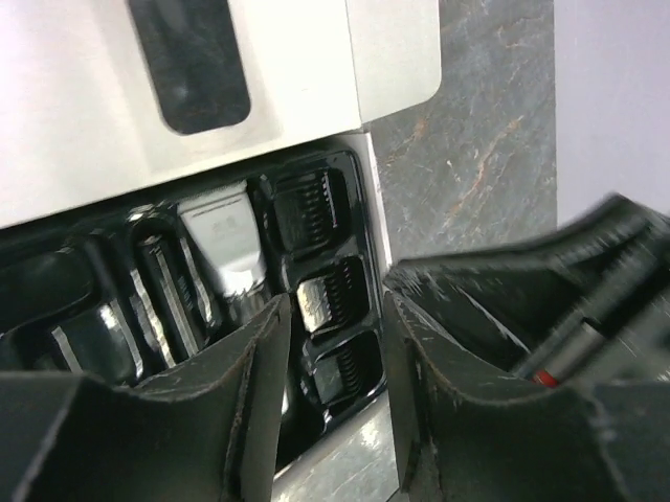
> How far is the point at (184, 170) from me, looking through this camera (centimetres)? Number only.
18.6
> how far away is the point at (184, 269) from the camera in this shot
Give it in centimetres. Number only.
20.7
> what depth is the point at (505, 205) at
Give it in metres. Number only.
0.491
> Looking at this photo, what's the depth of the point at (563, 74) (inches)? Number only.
20.6
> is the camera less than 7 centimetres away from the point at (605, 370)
No.
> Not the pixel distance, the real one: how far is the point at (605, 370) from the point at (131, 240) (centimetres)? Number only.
21.4
